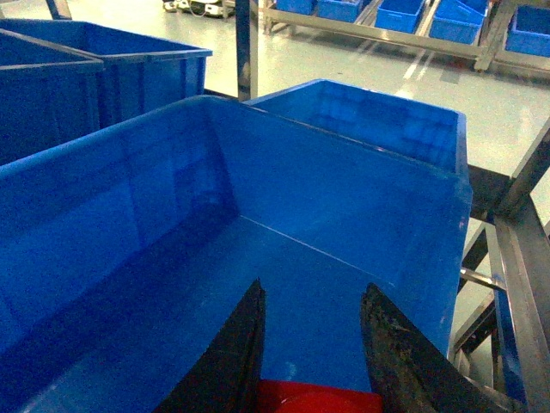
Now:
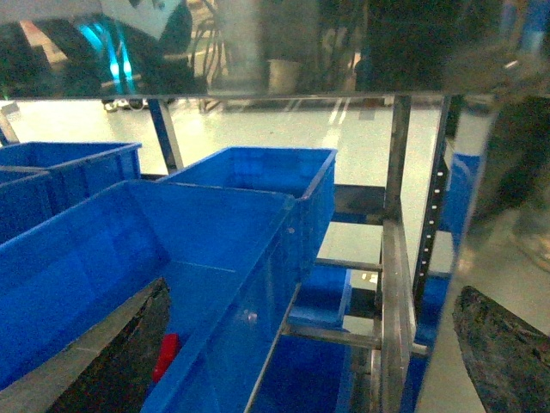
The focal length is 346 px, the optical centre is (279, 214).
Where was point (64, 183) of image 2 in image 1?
[117, 80]
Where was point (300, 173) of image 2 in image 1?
[401, 133]
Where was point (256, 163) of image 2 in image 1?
[350, 107]
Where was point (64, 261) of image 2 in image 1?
[110, 194]
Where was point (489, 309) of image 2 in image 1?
on the gripper
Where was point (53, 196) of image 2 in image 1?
[103, 94]
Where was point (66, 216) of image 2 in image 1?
[123, 130]
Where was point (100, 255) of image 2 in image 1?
[157, 192]
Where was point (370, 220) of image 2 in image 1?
[477, 214]
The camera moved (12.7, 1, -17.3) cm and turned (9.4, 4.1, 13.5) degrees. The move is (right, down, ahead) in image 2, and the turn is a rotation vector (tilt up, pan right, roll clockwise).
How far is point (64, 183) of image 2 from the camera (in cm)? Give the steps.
Match in image 1: (117, 80)
Lens distortion: small
With the camera's turn undone = (117, 80) rotated by (-9.4, -4.1, -13.5) degrees = (73, 181)
Disparity in x = 73 - 64 = 9 px, too small to triangulate
Depth by eye ≈ 86.0 cm
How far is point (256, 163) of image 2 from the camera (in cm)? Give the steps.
Match in image 1: (350, 107)
Lens distortion: small
With the camera's turn undone = (350, 107) rotated by (-9.4, -4.1, -13.5) degrees = (303, 157)
Disparity in x = 303 - 256 = 47 px
Pixels from centre = 303 - 279 = 24 px
Depth = (focal length · move right - pixels from centre · move ahead) / disparity = (346 · 12.7 - 24 · (-17.3)) / 47 = (4394.2 - (-415.2)) / 47 = 4809.4 / 47 = 102.3 cm
